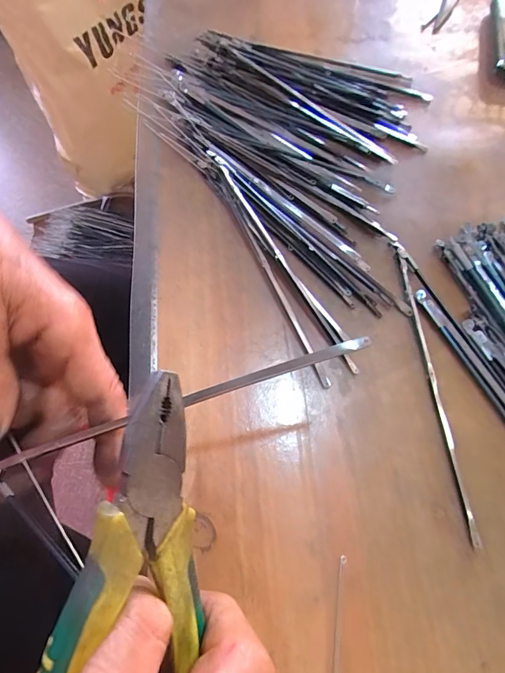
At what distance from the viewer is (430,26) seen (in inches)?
15.92

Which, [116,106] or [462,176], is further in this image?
[116,106]

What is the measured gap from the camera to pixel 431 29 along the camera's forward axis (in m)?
0.404

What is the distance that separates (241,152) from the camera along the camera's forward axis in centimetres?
30.6

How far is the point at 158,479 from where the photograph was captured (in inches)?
5.00

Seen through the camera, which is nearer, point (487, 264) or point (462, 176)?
point (487, 264)

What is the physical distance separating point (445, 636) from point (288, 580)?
0.249 ft

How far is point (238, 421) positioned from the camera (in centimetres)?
22.4

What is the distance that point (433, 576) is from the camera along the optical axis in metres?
0.194

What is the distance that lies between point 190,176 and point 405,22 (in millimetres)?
293

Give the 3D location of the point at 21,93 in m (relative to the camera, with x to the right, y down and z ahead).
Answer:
(-0.793, -0.827, 1.303)

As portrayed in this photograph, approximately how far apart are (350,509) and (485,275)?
0.179m

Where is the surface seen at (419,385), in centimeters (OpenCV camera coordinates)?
(10.0, 3.0, 24.1)

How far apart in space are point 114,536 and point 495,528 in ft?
0.638

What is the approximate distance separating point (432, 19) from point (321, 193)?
27.0cm

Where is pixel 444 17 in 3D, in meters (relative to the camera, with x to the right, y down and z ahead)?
(0.193, -0.323, 0.414)

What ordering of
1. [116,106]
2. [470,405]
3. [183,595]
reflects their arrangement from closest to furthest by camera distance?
1. [183,595]
2. [470,405]
3. [116,106]

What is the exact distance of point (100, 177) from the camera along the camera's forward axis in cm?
90.2

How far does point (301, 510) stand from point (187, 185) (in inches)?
9.62

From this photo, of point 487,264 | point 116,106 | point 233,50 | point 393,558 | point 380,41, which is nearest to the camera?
point 393,558

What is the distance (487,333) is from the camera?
9.90 inches

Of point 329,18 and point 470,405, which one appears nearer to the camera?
point 470,405

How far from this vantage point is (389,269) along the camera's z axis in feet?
0.906
